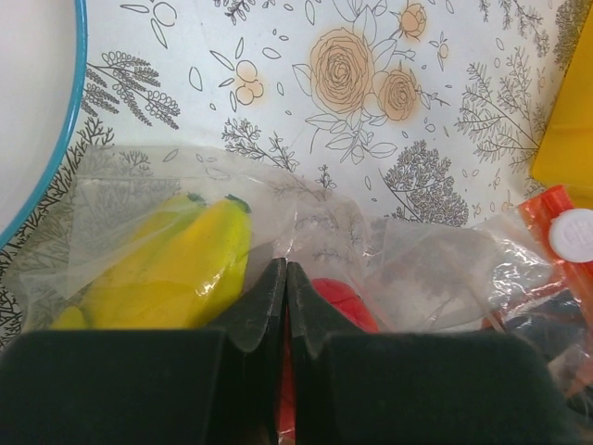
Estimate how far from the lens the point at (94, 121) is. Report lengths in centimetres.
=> 12.9
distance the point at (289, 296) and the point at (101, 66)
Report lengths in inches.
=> 4.1
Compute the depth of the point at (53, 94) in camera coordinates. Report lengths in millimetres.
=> 107
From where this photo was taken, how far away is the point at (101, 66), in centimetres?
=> 12.6
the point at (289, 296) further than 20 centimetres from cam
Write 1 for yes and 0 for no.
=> 0
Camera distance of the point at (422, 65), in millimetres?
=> 204
